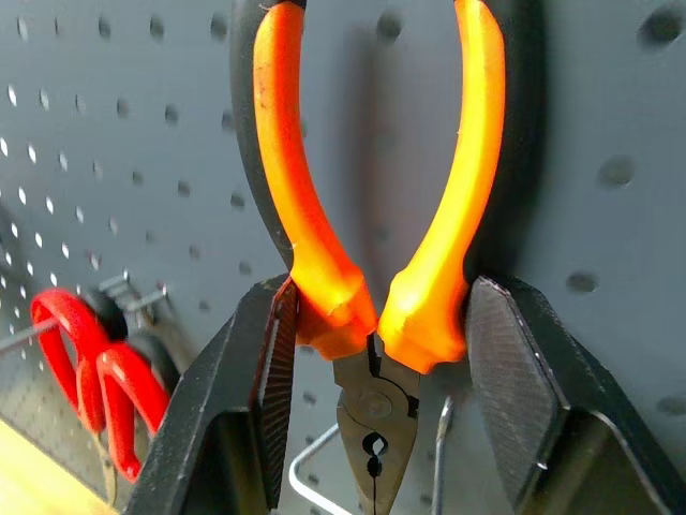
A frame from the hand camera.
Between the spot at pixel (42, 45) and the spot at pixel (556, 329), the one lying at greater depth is the spot at pixel (42, 45).
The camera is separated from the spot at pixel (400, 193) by 9.9 cm.
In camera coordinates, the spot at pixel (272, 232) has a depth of 8.8 cm.
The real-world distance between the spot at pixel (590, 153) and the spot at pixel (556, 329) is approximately 3.6 cm.
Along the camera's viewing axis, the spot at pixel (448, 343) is 9.0 cm out.
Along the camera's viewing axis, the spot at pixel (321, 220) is 8.8 cm out.
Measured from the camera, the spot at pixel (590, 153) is 8.0 cm away.
